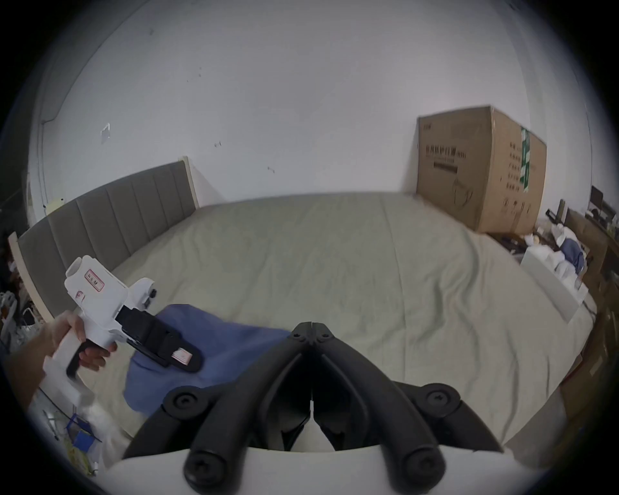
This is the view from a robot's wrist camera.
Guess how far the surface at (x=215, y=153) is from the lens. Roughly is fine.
98 cm.
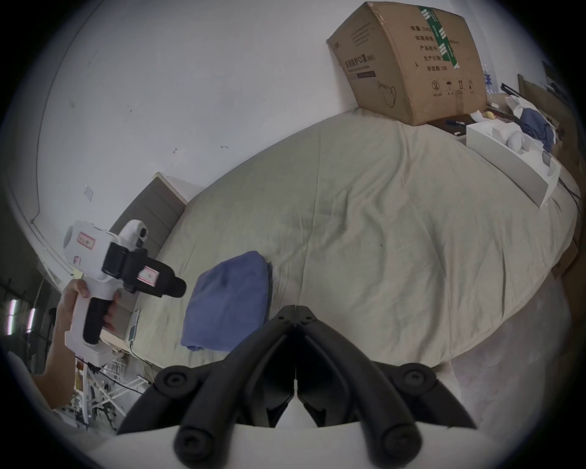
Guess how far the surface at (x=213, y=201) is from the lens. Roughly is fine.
84 cm.
